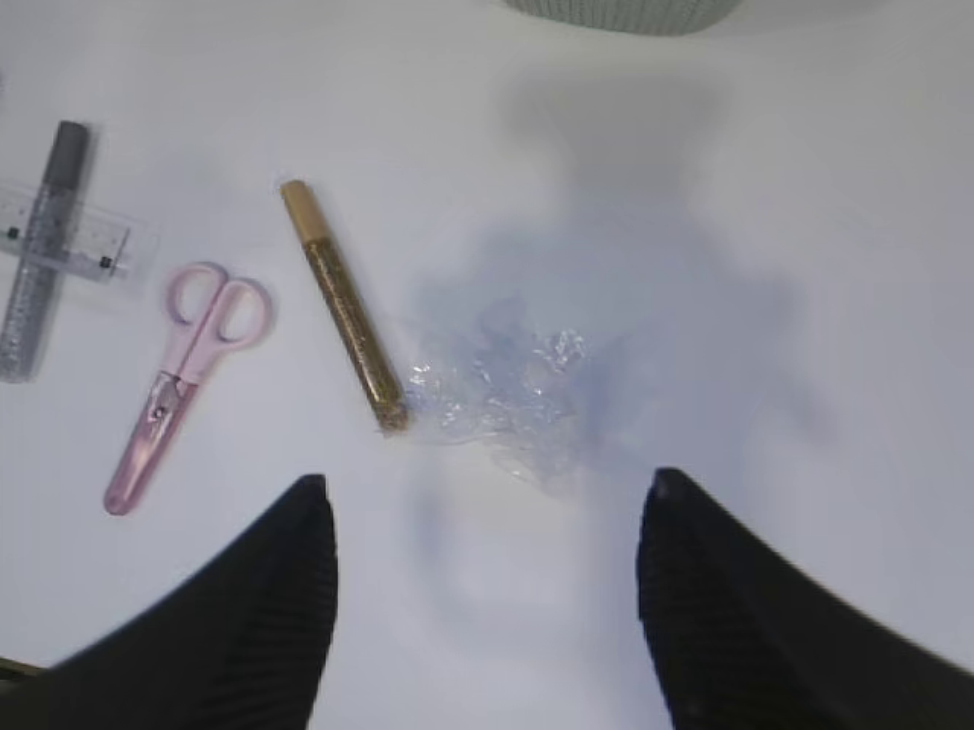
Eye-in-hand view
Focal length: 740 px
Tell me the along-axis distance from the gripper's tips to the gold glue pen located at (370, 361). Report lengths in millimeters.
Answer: 204 millimeters or so.
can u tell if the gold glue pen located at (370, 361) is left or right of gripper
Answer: Left, no doubt.
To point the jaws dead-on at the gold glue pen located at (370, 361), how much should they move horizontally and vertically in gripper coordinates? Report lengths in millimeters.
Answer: You'd move 47 millimeters left and 77 millimeters down.
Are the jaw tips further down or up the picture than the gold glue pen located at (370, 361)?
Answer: In the picture, the jaw tips appear further down.
